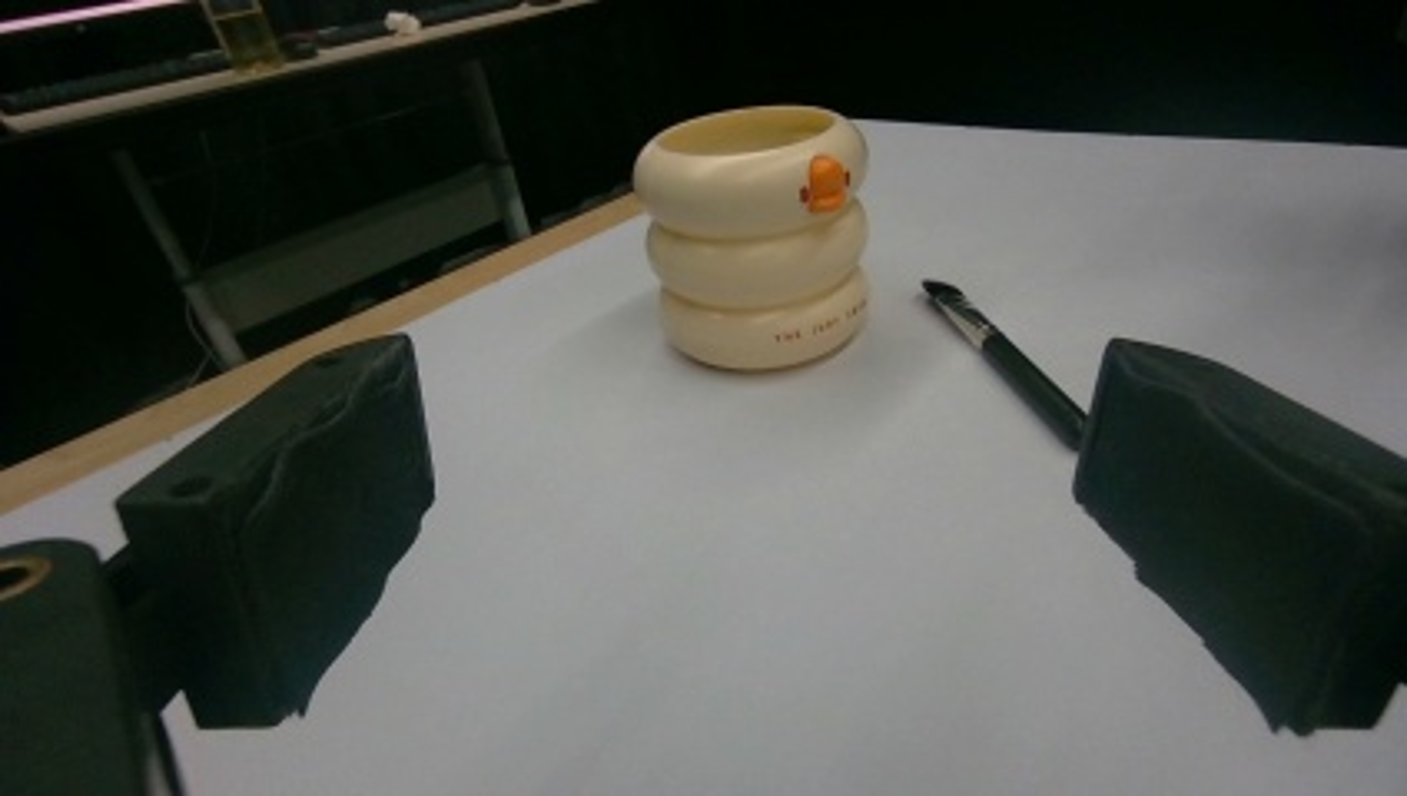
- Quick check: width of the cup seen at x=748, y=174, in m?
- Approximately 0.095 metres.
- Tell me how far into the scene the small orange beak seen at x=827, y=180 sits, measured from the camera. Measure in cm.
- The camera is 28.0 centimetres from the small orange beak seen at x=827, y=180.
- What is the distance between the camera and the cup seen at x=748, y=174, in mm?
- Roughly 281 millimetres.
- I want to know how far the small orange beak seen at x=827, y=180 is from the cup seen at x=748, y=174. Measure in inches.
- ~1.2 inches
